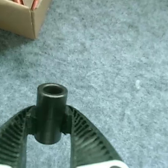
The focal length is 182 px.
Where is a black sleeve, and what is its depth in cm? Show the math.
Pixel: (50, 114)
Edge pixels: (45, 143), (54, 83)
Apparent size = √((54 − 45)² + (143 − 83)²) = 61 px
True size ≈ 3.9 cm
Depth = focal length × true size ÷ apparent size = 182 × 3.9 ÷ 61 = 11.6 cm
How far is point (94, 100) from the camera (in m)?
0.176
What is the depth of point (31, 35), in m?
0.178
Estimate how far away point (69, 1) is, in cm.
20.1
